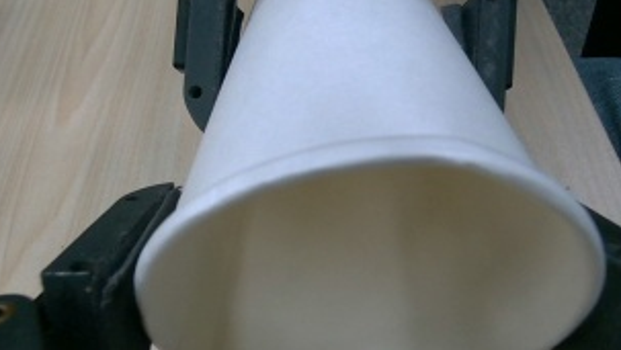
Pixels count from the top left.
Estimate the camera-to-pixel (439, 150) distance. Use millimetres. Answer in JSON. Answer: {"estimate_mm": 48}
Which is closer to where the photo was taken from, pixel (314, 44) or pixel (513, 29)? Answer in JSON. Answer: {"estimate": "pixel (314, 44)"}
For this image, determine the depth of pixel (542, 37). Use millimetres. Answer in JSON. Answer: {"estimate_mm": 222}
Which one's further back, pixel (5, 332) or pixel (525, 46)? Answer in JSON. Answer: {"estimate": "pixel (525, 46)"}
